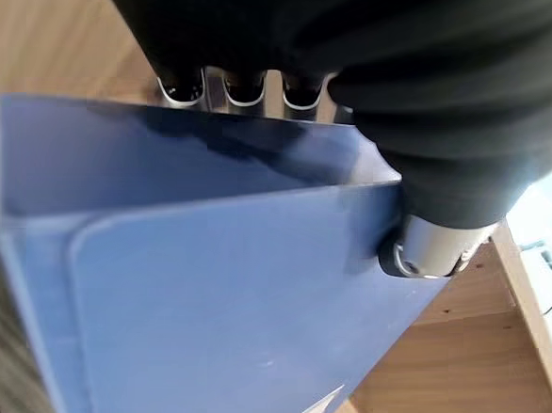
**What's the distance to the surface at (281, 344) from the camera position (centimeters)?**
11

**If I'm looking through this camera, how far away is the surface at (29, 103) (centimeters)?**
8

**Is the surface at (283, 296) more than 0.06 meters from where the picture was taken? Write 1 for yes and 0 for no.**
1

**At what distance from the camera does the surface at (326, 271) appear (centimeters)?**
10

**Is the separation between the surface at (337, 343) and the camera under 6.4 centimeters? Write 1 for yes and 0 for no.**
0

